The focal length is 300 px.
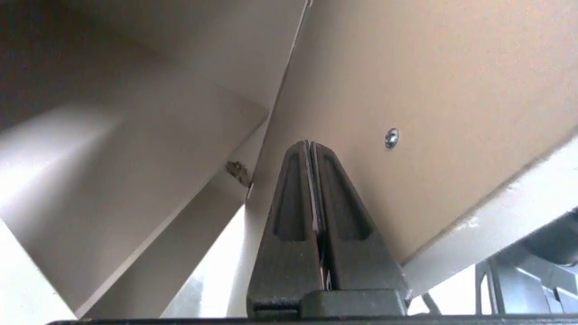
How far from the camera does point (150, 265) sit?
22.41 inches

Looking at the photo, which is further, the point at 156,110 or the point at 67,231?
the point at 156,110

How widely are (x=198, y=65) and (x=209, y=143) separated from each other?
0.607ft

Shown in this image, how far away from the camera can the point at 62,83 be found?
0.454 meters

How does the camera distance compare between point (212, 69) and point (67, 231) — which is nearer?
point (67, 231)

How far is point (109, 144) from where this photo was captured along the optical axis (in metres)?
0.400

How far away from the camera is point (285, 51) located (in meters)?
0.456

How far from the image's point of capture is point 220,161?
43.5cm

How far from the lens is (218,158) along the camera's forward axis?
1.436 ft

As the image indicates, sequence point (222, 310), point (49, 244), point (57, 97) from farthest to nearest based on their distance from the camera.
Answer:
point (222, 310) → point (57, 97) → point (49, 244)

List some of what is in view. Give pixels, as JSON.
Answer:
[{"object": "cabinet door", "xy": [433, 99]}, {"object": "small screw", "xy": [389, 138]}]

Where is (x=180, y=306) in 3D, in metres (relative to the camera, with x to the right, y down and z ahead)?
(-0.250, 0.321, 0.670)

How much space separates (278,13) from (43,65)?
39.0 cm

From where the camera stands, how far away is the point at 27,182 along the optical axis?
33.3 centimetres

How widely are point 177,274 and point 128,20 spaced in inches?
19.61

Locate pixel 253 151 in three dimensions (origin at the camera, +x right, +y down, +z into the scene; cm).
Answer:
(-7.5, -3.3, 61.6)

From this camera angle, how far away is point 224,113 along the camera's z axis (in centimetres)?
51.0

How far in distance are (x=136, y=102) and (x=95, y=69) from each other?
11.2 centimetres
